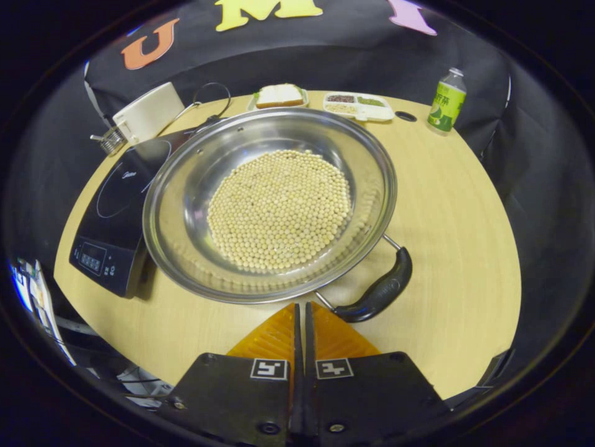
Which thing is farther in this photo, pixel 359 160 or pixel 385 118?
pixel 385 118

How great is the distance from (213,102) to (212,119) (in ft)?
0.770

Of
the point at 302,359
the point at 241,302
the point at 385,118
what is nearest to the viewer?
the point at 302,359

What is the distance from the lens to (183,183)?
8.69 inches

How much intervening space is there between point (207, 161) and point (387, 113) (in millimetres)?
389

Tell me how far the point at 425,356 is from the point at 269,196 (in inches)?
11.21

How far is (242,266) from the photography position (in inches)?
7.80

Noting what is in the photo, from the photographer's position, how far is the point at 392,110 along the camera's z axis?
1.279ft

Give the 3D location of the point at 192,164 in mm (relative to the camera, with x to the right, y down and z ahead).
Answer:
(-138, -88, 226)

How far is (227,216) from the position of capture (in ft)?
0.750

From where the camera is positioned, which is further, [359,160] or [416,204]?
[416,204]

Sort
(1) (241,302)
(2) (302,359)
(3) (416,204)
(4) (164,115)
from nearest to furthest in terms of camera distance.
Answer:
(2) (302,359), (1) (241,302), (3) (416,204), (4) (164,115)

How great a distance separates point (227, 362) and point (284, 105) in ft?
1.589

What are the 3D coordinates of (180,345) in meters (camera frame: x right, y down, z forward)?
(-0.143, 0.166, 0.167)

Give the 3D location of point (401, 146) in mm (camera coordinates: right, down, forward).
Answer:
(191, -162, 308)

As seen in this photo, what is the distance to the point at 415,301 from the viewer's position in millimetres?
176

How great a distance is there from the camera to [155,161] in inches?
10.65

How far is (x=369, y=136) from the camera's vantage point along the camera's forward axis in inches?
7.28

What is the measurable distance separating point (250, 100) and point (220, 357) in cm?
64.9

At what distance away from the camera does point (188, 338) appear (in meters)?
0.173

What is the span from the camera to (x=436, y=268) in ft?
0.630

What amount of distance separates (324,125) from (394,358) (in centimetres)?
25.8

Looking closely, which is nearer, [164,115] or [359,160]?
[359,160]
